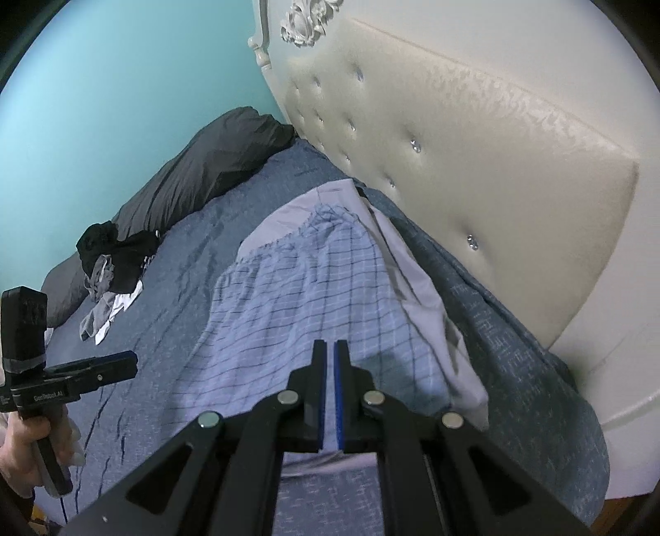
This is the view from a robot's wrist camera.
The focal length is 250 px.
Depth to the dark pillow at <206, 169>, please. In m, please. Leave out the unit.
0.789
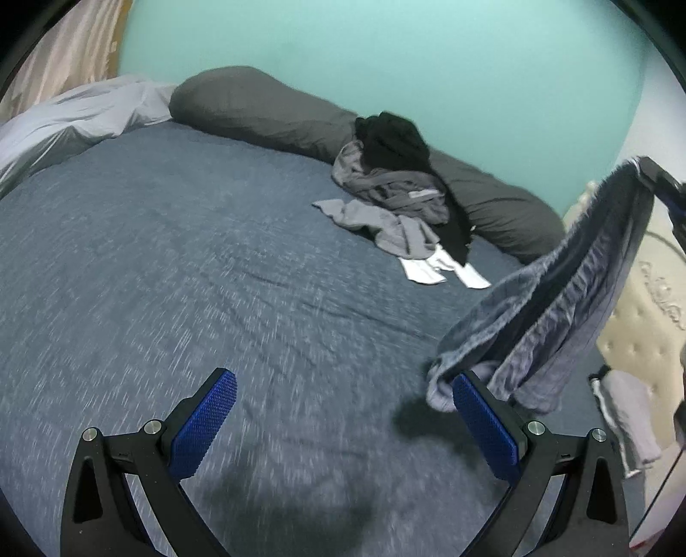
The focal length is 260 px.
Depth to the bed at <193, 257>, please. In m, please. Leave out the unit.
0.337
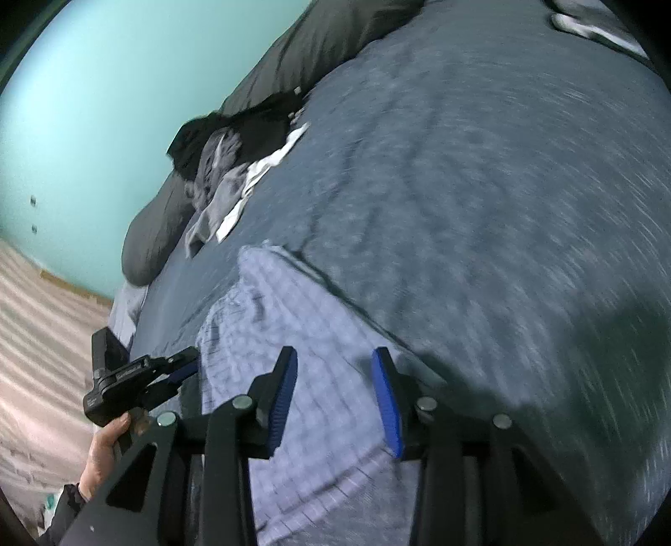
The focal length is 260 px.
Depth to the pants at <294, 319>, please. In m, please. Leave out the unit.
0.208
